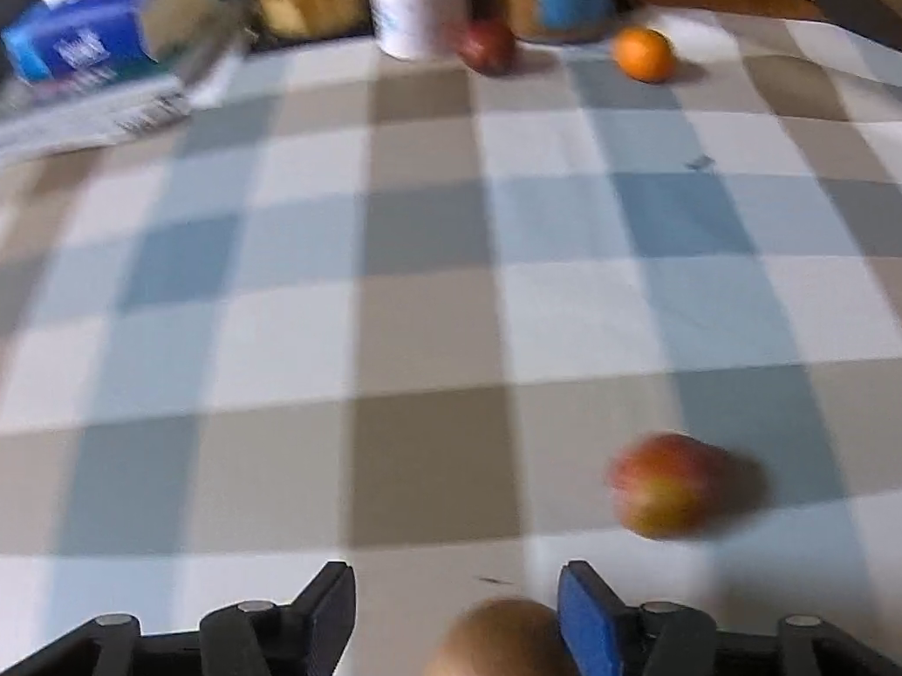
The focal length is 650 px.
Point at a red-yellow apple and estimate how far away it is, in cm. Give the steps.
Pixel: (666, 483)
Endpoints: (648, 538), (687, 435)
Span in pixels = sqrt((687 - 648)^2 + (538 - 435)^2) = 110 px
Physical span: about 3.6 cm
Depth = focal length * physical span / span in pixels = 650 * 3.6 / 110 = 21.3 cm
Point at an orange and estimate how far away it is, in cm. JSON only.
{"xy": [644, 54], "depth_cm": 35.3}
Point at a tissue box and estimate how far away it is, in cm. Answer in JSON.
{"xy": [85, 41], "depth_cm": 39.6}
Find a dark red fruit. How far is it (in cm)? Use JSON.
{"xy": [487, 45], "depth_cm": 36.1}
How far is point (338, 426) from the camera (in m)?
0.254
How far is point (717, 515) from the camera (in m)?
0.223
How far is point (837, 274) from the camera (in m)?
0.279
